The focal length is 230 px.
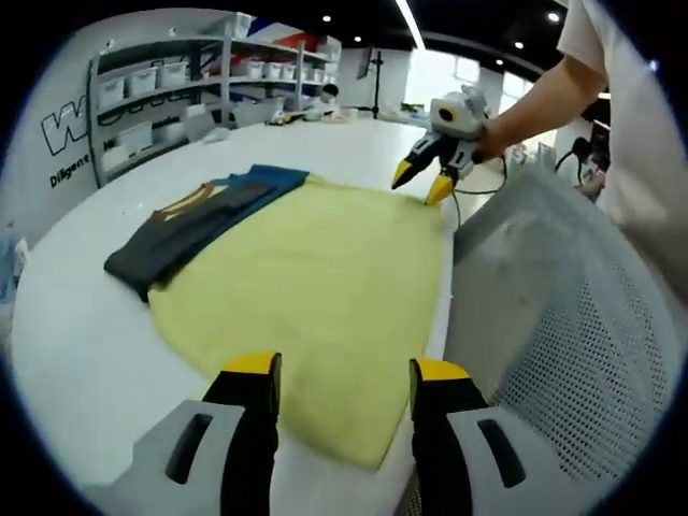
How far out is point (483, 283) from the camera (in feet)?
0.669

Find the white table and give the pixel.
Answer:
[76,344]

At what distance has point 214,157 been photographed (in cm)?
56.3

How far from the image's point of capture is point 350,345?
0.161m

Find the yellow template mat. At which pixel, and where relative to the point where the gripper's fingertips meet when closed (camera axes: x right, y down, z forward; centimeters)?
(311, 258), offset (-3.6, -4.9, 11.1)

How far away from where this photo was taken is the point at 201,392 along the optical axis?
11.4 centimetres

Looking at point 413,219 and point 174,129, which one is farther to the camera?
point 174,129

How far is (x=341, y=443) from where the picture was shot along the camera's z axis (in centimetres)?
10.4

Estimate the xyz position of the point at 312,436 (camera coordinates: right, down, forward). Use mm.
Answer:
(-22, 110, 106)

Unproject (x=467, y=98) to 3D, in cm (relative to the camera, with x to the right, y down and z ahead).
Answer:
(16.3, -21.8, 22.5)

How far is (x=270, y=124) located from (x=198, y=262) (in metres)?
1.253

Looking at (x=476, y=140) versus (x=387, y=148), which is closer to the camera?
(x=476, y=140)

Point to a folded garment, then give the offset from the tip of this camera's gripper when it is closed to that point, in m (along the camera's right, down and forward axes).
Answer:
(194, 220), offset (-0.211, -0.100, 0.137)

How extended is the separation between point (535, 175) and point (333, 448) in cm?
32.4

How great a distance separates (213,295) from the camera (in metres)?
0.183

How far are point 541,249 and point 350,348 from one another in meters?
0.185

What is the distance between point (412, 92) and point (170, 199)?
228.76 inches

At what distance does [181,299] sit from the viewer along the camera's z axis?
0.563ft

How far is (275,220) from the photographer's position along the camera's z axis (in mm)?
287

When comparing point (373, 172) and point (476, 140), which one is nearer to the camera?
point (476, 140)
